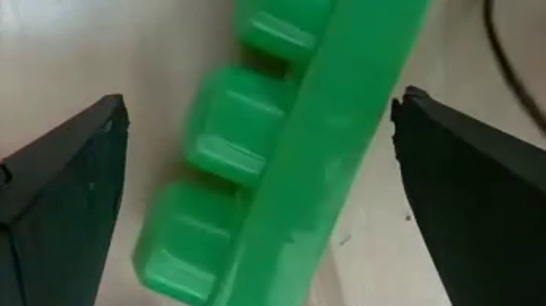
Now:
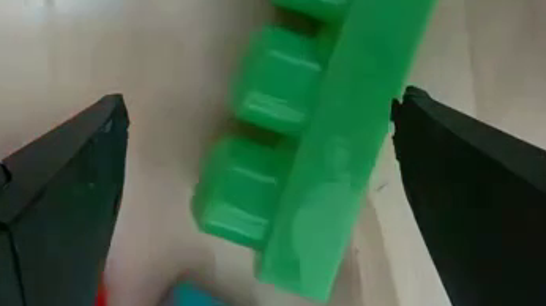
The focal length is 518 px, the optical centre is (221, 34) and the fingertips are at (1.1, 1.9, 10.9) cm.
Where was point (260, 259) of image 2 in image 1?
out of view
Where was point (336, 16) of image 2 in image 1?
[303, 57]
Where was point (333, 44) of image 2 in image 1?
[298, 86]
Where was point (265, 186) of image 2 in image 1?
[216, 239]
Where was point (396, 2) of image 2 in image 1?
[369, 47]
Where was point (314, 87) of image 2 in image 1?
[275, 132]
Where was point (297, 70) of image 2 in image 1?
[257, 113]
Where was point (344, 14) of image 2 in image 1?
[312, 55]
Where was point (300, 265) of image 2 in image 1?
out of view
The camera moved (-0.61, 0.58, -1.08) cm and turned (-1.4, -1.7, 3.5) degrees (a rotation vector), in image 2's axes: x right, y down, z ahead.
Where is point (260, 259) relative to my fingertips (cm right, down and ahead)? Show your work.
Same point in image 1: out of view, so can't triangulate
Estimated depth ≈ 12.8 cm
Right of the camera = (x - centre x) * depth / focal length = (260 - 221) * 12.8 / 518 = 1.0 cm
Down from the camera = (y - centre y) * depth / focal length = (259 - 34) * 12.8 / 518 = 5.6 cm
From the fingertips = (right, down, depth) - fingertips = (1.0, 5.6, 12.8) - (1.1, 1.9, 10.9) = (-0.1, 3.7, 1.9) cm
Is that point where the fingertips would close? no
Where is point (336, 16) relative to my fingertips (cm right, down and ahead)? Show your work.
Same point in image 1: (303, 57)
Lens distortion: small
Without the rotation = (303, 57) rotated by (1.4, 1.7, -3.5) degrees = (320, 39)
Parallax in y = 39 - 16 = 23 px
Pixels from centre = 39 - 34 = 5 px
Depth = (focal length * move down - pixels from centre * move ahead) / parallax = (518 * 0.58 - 5 * (-1.08)) / 23 = (300.44 - (-5.4)) / 23 = 305.84 / 23 = 13.3 cm
Right of the camera = (x - centre x) * depth / focal length = (336 - 221) * 13.3 / 518 = 3.0 cm
Down from the camera = (y - centre y) * depth / focal length = (16 - 34) * 13.3 / 518 = -0.5 cm
From the fingertips = (right, down, depth) - fingertips = (3.0, -0.5, 13.3) - (1.1, 1.9, 10.9) = (1.9, -2.4, 2.4) cm
Is that point where the fingertips would close? no
